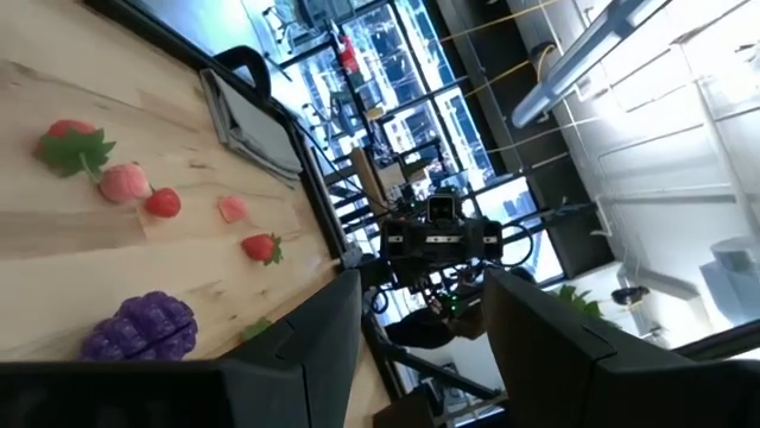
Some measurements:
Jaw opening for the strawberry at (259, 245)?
0.039m
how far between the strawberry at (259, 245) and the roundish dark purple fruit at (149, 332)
0.225m
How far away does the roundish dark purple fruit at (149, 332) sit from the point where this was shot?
0.215m
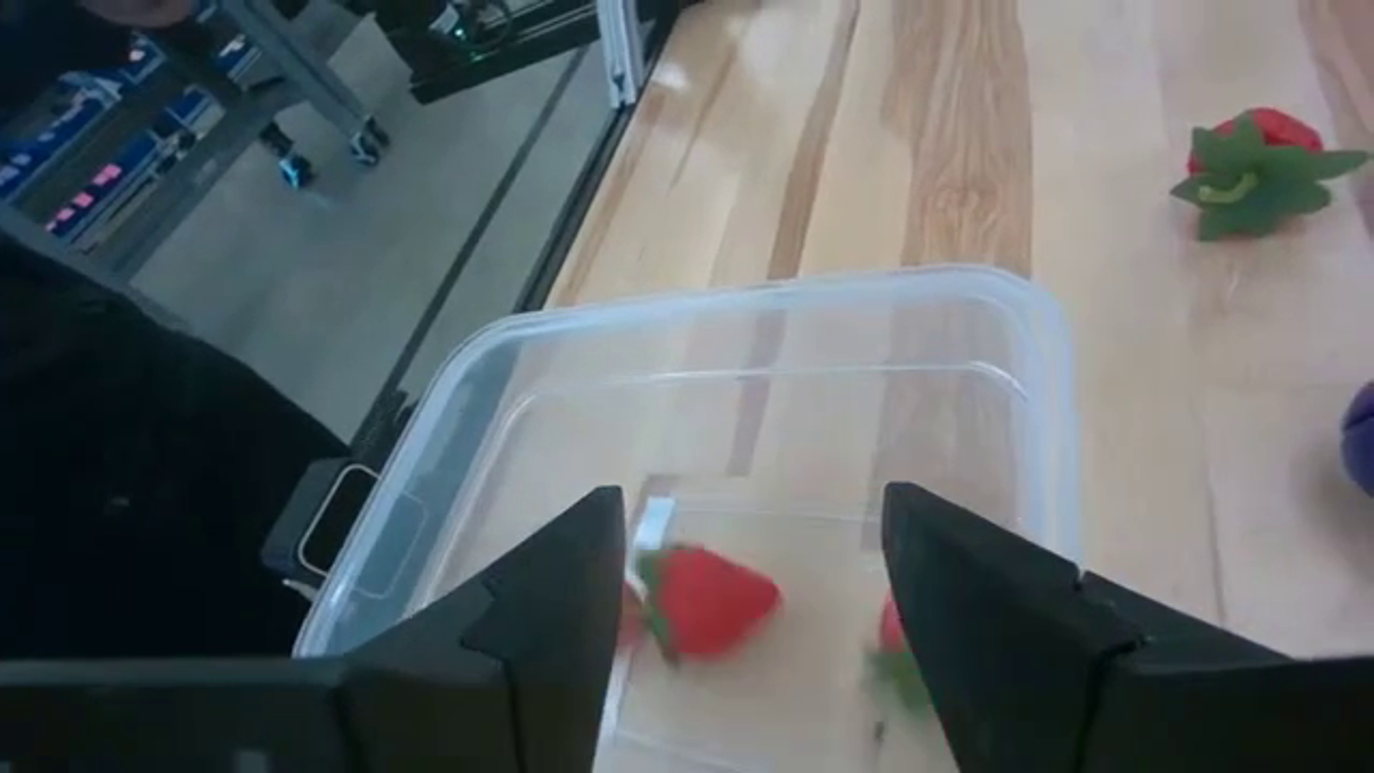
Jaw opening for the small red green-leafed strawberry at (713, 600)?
0.044m
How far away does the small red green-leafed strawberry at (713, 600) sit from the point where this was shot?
0.214m
